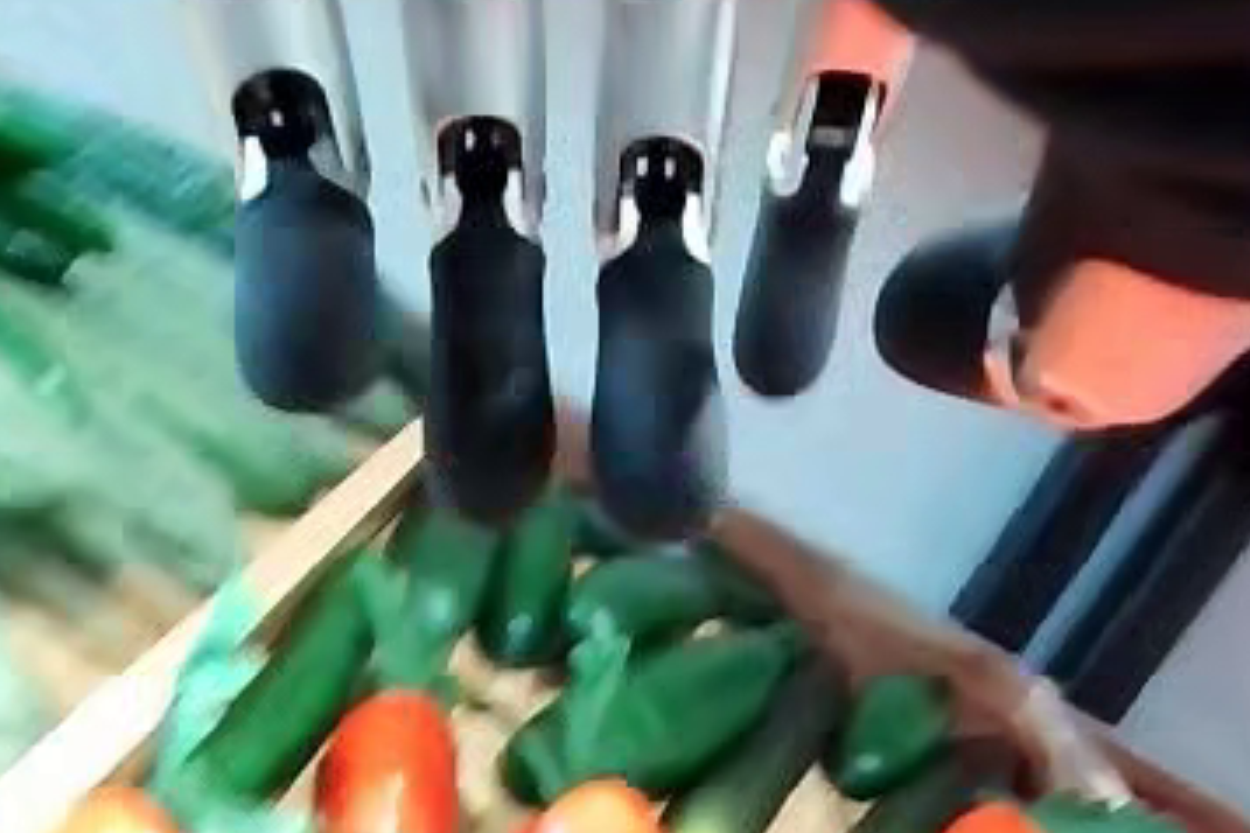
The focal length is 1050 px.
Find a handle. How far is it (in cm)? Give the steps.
Pixel: (660, 428)
Endpoints: (658, 222), (658, 537)
Span in the image = 537 - 222 = 315 px
Physical span ~ 4.0 cm
Depth = focal length * physical span / span in the image = 1050 * 4.0 / 315 = 13.3 cm
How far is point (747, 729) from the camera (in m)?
0.417
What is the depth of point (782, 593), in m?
0.591
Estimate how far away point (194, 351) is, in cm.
39.2
